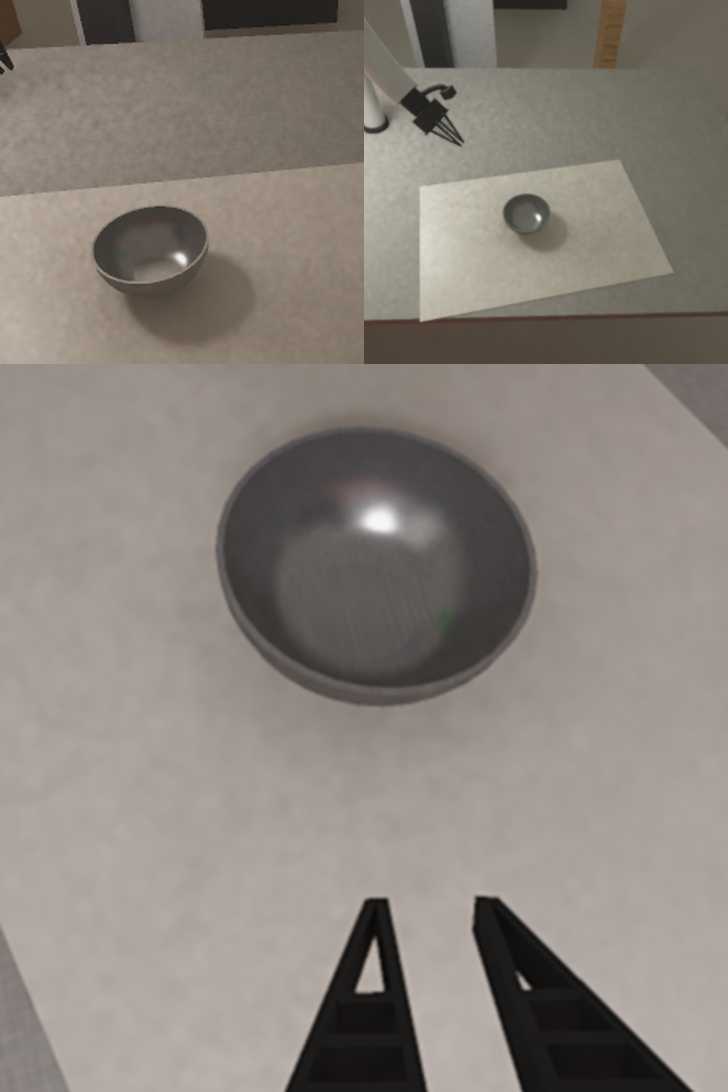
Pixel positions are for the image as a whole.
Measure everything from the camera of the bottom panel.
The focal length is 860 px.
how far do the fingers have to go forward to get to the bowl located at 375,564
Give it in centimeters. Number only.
30.2
